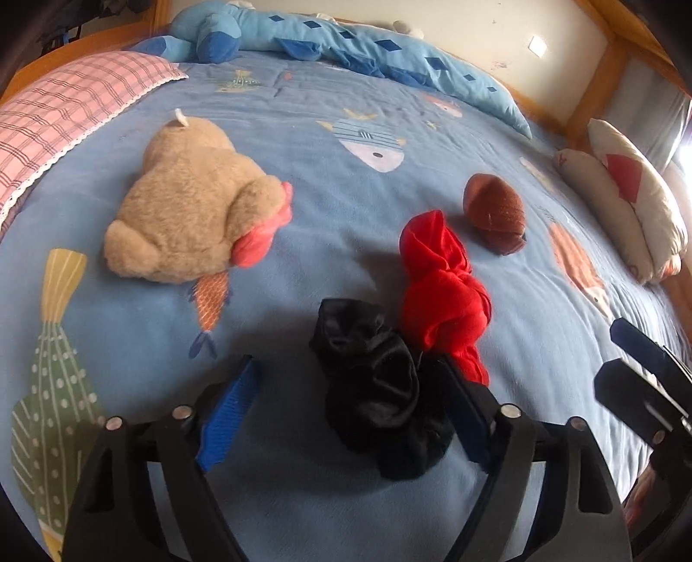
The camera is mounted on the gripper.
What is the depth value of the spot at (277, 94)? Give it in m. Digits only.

0.366

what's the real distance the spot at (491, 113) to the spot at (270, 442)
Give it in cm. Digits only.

115.5

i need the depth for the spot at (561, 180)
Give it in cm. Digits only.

60.3

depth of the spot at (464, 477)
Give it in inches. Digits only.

3.9

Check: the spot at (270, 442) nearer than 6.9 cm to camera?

no

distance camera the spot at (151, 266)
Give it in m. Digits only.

0.091

